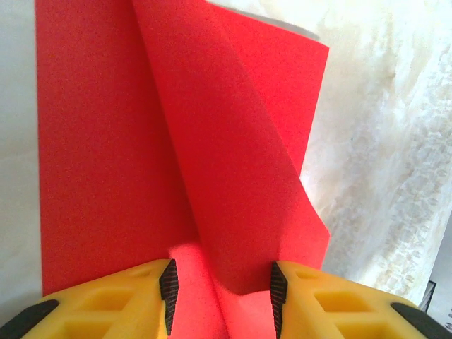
Your fingertips get to the red paper @ (173, 139) if you move the hand 1 in left, 2 in up and 0 in forward.
